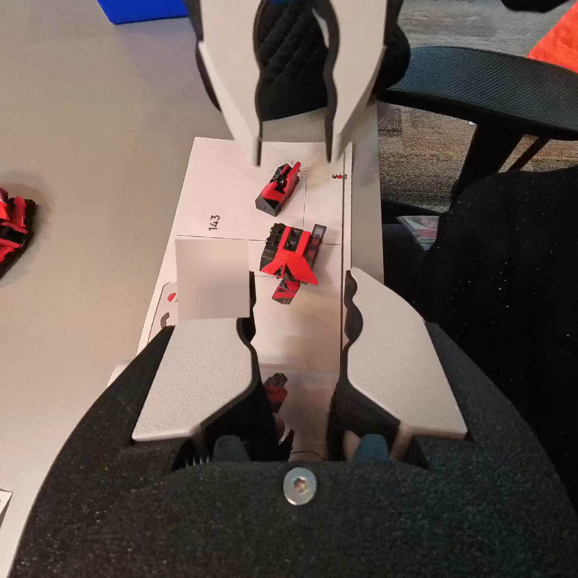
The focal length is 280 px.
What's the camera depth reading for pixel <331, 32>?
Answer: About 13.0 centimeters.
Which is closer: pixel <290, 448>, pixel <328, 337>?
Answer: Pixel <290, 448>.
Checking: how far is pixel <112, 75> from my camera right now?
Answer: About 26.4 centimeters.
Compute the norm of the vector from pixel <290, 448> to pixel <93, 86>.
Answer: About 33.6 centimeters.
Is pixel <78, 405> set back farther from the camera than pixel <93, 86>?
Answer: No.
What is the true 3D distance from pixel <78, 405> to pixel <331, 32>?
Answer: About 23.3 centimeters.
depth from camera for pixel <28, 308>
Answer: About 18.6 centimeters.
